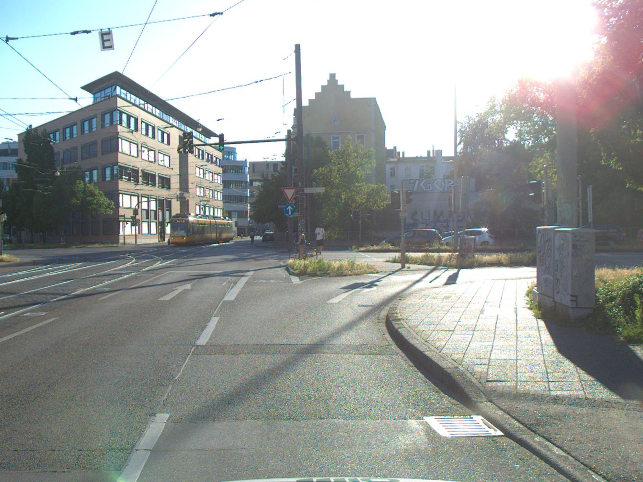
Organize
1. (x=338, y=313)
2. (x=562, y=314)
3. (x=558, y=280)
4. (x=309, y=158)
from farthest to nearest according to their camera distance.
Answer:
1. (x=309, y=158)
2. (x=338, y=313)
3. (x=558, y=280)
4. (x=562, y=314)

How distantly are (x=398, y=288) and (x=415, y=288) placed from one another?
1.56 ft

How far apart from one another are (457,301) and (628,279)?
160 inches

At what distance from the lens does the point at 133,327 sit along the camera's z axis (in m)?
10.6

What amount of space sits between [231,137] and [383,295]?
20.0 metres

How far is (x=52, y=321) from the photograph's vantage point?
1123cm

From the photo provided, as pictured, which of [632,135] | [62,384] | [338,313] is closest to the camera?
[62,384]

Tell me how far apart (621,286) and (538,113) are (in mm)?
73295

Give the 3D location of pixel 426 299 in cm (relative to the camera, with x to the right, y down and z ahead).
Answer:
(230, 122, 1421)

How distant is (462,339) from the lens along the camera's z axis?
8.74 metres

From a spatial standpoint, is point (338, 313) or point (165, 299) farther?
point (165, 299)

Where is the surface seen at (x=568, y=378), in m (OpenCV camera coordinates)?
(2.42, 1.28, 6.40)

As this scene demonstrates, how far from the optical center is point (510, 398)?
235 inches

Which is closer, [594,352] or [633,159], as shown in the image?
[594,352]

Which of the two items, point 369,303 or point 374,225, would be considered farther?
point 374,225

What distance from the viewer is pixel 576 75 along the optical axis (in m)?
12.8

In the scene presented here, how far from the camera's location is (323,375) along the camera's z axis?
7.14 metres

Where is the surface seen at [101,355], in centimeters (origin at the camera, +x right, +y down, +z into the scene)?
(-276, 138, 813)

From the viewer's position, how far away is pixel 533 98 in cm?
7974

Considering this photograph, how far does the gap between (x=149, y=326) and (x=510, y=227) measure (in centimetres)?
4840

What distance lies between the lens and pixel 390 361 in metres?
8.01

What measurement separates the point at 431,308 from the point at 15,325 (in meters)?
7.44

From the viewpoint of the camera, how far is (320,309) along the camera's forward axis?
13.1m
